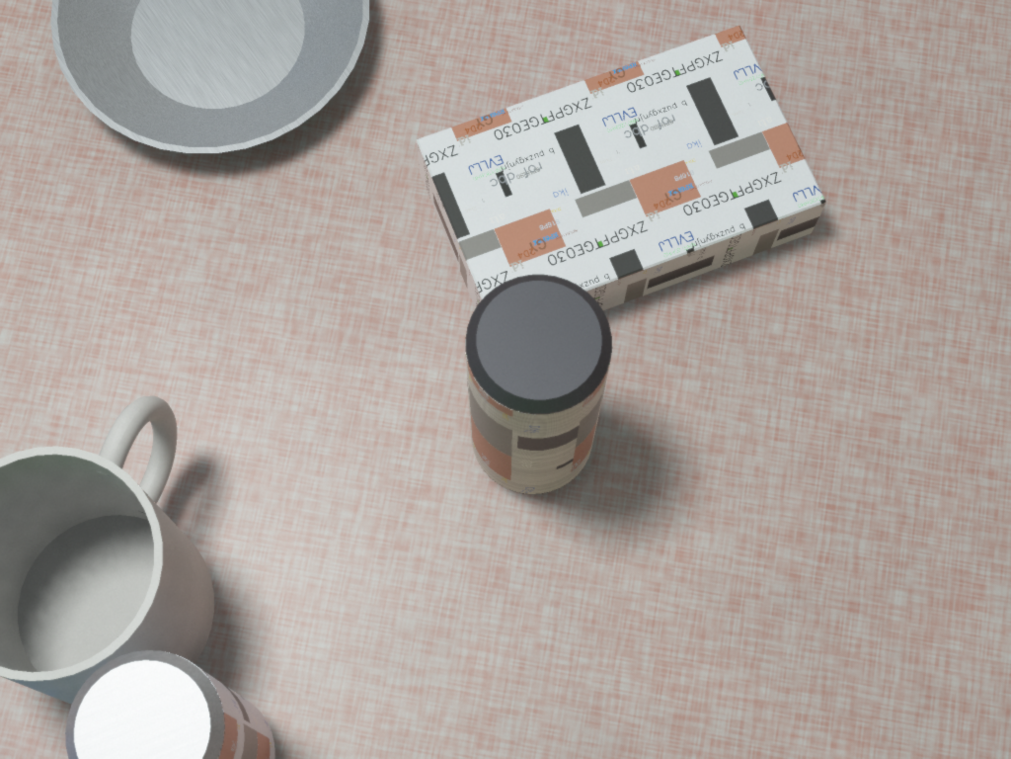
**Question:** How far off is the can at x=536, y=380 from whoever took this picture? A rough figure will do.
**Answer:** It's roughly 56 cm from the lens.

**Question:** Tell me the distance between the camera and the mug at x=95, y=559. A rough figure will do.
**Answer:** Around 68 cm.

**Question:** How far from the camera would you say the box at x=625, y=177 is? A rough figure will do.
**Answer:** It's roughly 69 cm from the lens.

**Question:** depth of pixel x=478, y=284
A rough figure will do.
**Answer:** About 68 cm from the camera.

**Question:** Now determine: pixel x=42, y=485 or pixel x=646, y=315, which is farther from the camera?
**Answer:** Pixel x=646, y=315 is farther.

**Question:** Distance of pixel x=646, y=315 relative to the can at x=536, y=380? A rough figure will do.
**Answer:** They're about 16 cm apart.

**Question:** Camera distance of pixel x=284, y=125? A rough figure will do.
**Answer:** Roughly 71 cm.

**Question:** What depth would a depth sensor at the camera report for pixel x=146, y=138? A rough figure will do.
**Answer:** Maybe 71 cm.

